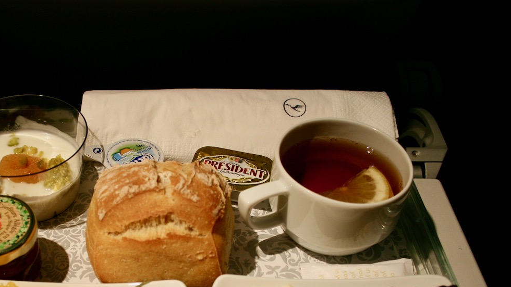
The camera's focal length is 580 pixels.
Q1. Set the gripper width for the white teacup: how wide is it?
A1. It's about 75 millimetres across.

Q2. Which one is more in the foreground, the white teacup or the folded napkin at pixel x=223, y=117?
A2. Going with the white teacup.

Q3. Length of the folded napkin at pixel x=223, y=117?
A3. About 215 millimetres, I think.

Q4. Q: distance between the folded napkin at pixel x=223, y=117 and the white teacup at pixel x=322, y=210?
A4. Approximately 132 millimetres.

